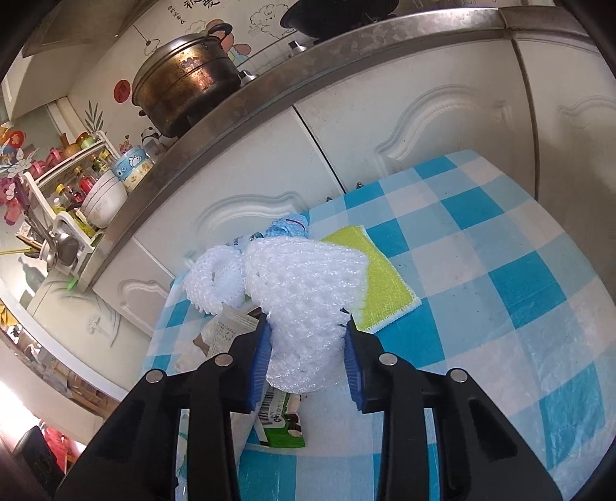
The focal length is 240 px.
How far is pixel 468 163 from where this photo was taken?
0.817 feet

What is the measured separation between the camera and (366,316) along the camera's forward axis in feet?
0.558

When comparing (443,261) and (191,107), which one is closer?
(443,261)

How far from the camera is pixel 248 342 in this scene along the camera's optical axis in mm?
92

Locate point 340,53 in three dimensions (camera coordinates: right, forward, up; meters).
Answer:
(0.036, 0.205, 0.240)

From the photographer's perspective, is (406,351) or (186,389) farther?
(406,351)

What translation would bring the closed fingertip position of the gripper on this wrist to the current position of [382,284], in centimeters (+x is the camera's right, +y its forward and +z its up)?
(5.6, 5.0, 1.4)

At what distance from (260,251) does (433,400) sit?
11.7 cm

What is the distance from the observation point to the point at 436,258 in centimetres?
19.1

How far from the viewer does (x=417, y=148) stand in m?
0.305

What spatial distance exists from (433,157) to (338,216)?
18.3 centimetres

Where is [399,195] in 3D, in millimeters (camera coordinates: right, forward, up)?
(114, 280, 76)

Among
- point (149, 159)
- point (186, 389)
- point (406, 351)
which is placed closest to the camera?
point (186, 389)

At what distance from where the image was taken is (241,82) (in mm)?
312

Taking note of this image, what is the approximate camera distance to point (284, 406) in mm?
148

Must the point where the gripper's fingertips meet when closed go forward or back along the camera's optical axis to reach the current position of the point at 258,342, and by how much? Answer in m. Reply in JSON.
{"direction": "back", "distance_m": 0.037}

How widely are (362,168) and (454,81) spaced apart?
0.210m

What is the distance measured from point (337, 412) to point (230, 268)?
20.0cm

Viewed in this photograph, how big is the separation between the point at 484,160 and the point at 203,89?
1.742ft

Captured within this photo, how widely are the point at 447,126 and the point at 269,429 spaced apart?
42.8 centimetres

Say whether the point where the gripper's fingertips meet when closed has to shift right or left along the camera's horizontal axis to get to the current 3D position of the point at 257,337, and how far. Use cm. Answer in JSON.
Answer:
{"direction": "left", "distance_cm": 2.4}

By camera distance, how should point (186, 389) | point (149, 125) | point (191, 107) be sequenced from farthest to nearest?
1. point (149, 125)
2. point (191, 107)
3. point (186, 389)

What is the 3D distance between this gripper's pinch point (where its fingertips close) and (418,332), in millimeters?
86

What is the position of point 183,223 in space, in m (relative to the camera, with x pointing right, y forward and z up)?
(-0.233, 0.391, 0.059)

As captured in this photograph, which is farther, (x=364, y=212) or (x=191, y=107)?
(x=191, y=107)

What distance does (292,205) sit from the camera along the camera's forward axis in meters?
0.374

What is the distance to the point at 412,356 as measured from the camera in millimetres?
147
